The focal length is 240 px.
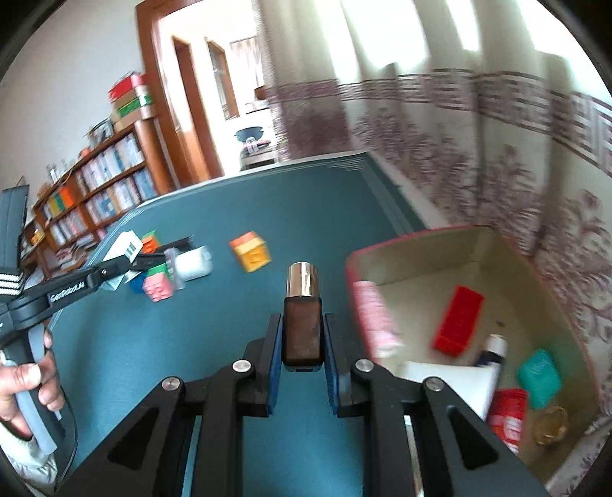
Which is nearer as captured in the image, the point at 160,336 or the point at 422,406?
the point at 422,406

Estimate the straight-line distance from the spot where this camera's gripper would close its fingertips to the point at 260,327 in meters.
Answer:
0.116

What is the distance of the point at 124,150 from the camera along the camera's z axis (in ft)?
3.426

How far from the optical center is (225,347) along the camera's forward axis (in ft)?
0.719

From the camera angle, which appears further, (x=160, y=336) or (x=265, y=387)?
(x=160, y=336)

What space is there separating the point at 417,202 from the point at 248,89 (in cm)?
503.8

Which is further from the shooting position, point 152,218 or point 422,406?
point 152,218

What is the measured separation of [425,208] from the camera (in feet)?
1.101

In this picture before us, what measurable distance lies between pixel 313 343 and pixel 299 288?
1.21 inches

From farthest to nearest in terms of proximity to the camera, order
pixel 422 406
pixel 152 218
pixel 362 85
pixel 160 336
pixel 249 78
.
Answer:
1. pixel 249 78
2. pixel 152 218
3. pixel 362 85
4. pixel 160 336
5. pixel 422 406

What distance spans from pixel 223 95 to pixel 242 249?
4413 millimetres

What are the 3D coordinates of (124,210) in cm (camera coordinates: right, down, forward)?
(-124.3, -35.6, 127.5)

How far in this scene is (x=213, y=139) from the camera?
2163mm

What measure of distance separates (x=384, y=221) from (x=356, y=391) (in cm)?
29.7

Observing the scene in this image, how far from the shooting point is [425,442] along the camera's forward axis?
4.8 centimetres

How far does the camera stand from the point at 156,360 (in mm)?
214

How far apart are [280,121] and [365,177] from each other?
12.20 inches

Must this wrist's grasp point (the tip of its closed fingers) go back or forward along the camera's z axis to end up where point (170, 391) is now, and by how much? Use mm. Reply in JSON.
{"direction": "back", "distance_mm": 70}

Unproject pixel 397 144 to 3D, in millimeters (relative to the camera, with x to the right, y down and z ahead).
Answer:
(212, -258, 445)

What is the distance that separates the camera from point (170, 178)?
1.321m

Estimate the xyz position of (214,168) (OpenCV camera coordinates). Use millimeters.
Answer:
(-935, -1000, 2271)

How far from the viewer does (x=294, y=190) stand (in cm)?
45.4

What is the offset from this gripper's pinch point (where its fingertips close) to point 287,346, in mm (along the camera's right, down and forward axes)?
(-7, 2, -28)

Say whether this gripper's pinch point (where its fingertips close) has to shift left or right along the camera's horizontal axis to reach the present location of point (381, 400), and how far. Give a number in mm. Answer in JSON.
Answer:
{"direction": "right", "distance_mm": 23}

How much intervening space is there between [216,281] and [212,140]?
2.394 m

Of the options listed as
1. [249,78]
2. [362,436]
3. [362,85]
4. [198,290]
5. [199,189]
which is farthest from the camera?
[249,78]

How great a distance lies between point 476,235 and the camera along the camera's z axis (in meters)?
0.205
